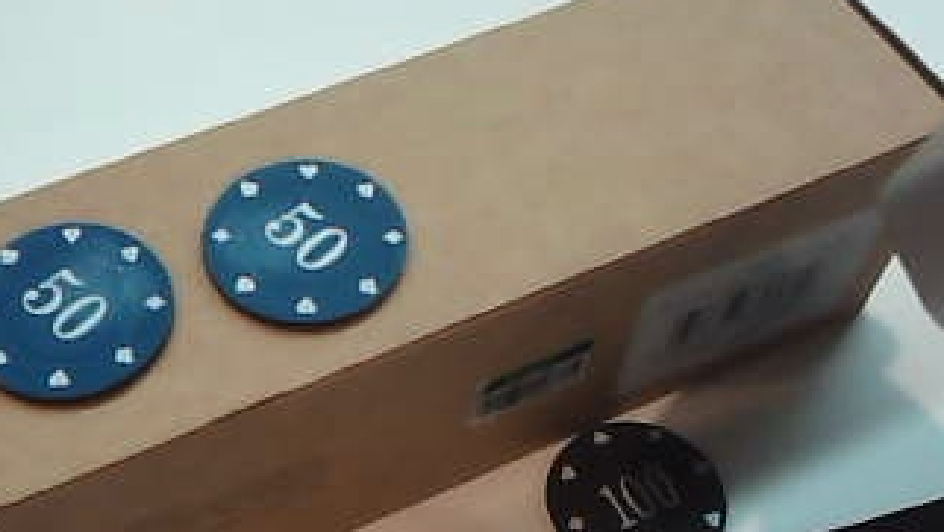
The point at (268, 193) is 7 cm above the table.
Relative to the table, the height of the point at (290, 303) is 7 cm.
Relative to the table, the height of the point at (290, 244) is 7 cm.
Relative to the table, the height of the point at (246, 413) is 6 cm.
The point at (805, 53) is 7 cm above the table.
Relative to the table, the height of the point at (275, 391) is 7 cm.
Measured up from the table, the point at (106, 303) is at 7 cm.
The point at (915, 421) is 0 cm above the table.
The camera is 27 cm above the table.
